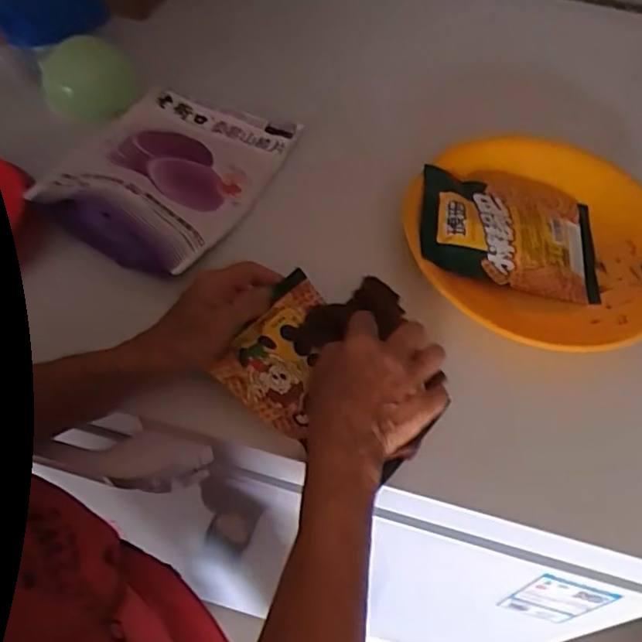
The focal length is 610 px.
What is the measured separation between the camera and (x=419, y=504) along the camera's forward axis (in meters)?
0.465

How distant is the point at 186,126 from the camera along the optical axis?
0.655m

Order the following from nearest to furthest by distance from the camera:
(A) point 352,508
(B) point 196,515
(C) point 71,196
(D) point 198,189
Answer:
(A) point 352,508 < (C) point 71,196 < (D) point 198,189 < (B) point 196,515

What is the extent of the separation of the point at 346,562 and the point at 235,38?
39.38 inches

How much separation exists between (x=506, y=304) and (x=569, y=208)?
0.140 metres

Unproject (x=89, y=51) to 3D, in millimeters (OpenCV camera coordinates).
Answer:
(-242, -282, 641)

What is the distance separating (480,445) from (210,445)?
0.230 meters

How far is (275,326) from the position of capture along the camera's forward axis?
49.3cm

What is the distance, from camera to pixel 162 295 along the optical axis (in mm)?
552

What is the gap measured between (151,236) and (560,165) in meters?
0.404

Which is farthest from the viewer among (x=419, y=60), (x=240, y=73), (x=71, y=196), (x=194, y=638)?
(x=240, y=73)

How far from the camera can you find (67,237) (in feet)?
1.794

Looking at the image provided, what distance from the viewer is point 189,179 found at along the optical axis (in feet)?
2.003

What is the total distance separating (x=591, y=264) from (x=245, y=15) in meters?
0.773

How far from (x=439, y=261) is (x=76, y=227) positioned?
324 millimetres

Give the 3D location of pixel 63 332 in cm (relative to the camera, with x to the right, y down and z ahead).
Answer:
(-23.9, 1.0, 56.7)

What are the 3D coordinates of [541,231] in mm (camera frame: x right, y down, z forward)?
(202, -82, 561)

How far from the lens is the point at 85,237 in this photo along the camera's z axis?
1.780 ft

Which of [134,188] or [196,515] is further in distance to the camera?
[196,515]

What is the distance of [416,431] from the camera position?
44.2cm

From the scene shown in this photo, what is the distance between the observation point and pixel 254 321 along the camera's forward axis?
49.3cm

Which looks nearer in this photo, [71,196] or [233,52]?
[71,196]

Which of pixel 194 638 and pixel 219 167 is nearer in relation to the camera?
pixel 194 638
